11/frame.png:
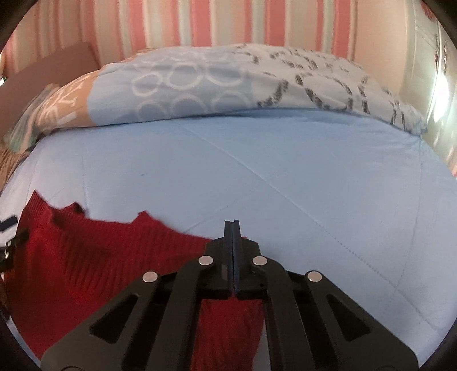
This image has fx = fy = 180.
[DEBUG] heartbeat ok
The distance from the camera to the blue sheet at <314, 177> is 24.5 cm.
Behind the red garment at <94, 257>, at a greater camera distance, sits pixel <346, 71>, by 28.0 cm.
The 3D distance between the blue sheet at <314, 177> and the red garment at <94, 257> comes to 31.9 cm.
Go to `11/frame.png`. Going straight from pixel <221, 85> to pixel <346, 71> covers 47.8 cm.
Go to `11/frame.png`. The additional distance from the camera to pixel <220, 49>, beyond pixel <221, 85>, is 13.8 cm.
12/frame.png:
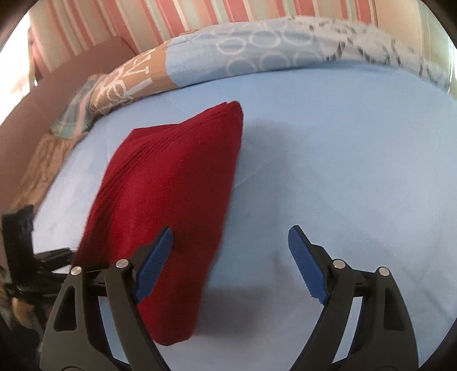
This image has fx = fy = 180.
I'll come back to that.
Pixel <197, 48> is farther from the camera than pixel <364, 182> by 27.7 cm.
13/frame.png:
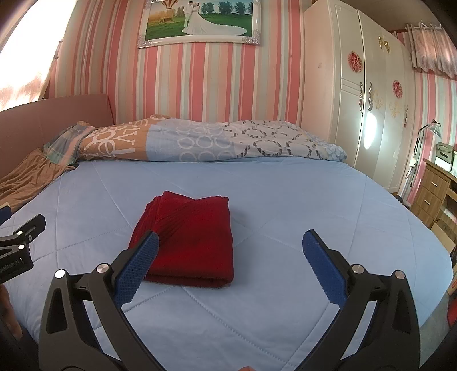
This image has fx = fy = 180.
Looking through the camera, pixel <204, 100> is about 168.5 cm away.
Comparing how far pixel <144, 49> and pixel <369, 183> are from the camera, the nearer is pixel <369, 183>.
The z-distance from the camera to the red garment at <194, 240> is 33.3 cm.
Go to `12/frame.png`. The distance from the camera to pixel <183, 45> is 46.3 cm.
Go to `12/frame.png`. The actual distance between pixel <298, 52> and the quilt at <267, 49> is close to 8.9 cm.
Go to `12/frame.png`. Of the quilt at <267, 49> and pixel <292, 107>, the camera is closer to pixel <292, 107>.
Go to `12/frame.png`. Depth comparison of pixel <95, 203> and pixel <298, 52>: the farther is pixel <298, 52>.
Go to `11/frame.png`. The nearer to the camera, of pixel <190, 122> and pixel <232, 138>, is pixel <232, 138>.
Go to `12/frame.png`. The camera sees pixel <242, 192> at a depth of 20.8 cm.
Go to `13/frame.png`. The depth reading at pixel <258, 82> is 162.5 cm.
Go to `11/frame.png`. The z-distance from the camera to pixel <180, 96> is 36.4 cm.
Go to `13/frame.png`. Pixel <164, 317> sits 21.0 cm from the camera.
